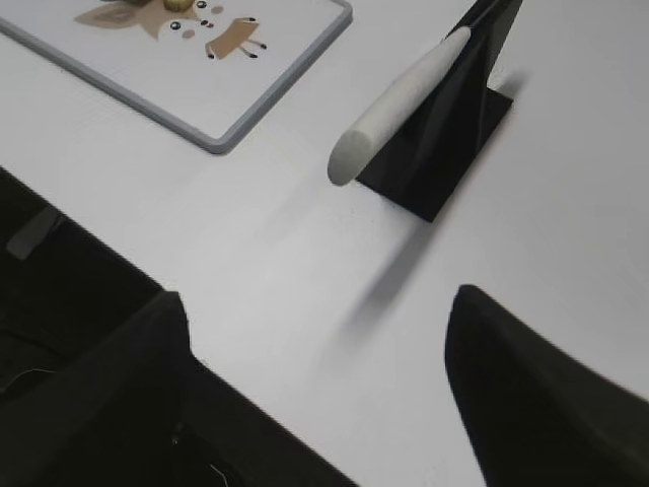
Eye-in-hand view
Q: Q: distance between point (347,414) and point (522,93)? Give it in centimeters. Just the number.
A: 32.7
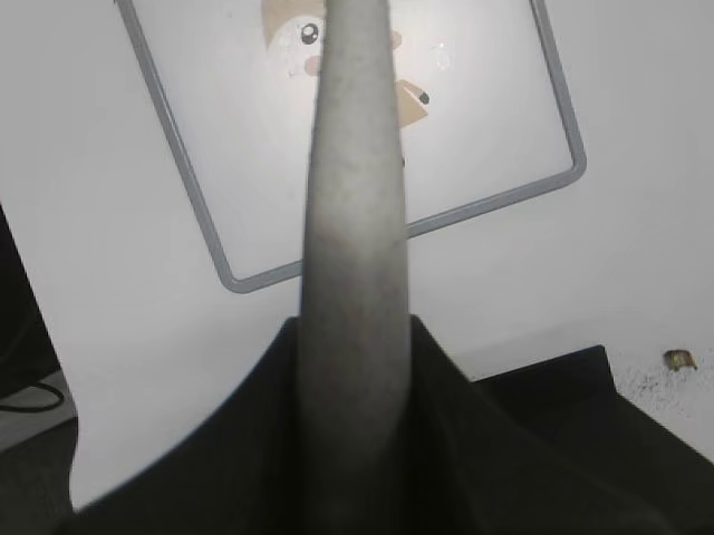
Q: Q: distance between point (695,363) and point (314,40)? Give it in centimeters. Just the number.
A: 29.9
